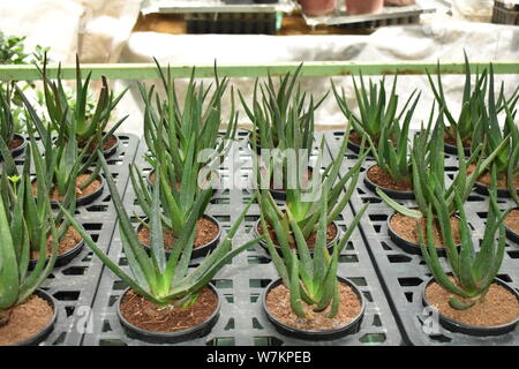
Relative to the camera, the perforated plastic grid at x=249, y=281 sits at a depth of 1.2m.
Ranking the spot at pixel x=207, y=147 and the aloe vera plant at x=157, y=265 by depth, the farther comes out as the spot at pixel x=207, y=147.
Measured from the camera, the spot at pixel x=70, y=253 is 1.3m away.
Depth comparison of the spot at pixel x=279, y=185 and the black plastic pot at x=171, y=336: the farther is the spot at pixel x=279, y=185.
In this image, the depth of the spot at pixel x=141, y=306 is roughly 1.2m.
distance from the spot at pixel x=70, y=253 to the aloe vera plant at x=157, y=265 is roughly 0.2m
